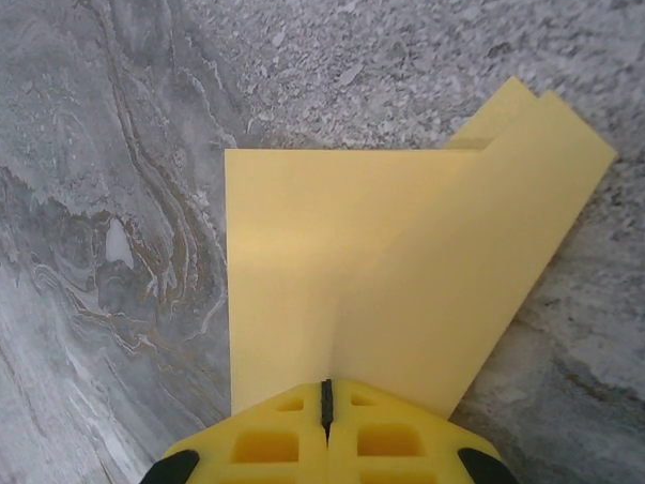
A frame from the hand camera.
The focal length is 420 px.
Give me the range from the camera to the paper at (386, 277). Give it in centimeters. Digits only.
8.1
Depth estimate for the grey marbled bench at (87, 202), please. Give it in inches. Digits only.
6.7
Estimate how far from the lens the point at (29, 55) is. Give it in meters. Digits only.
0.192
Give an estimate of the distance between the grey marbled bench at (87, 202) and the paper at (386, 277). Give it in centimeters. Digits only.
14.2
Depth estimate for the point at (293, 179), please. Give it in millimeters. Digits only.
93
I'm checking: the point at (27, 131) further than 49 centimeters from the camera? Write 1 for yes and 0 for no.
0
